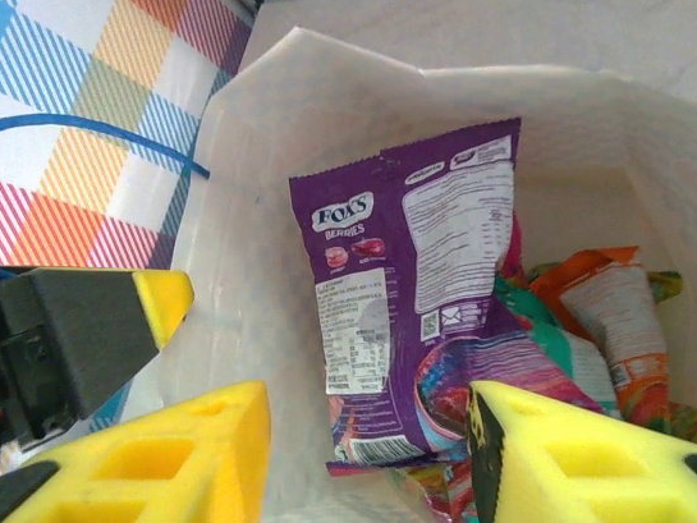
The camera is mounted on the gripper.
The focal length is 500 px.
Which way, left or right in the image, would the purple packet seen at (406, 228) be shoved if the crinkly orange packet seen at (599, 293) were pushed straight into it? left
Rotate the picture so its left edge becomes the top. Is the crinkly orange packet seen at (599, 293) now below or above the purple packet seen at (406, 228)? below
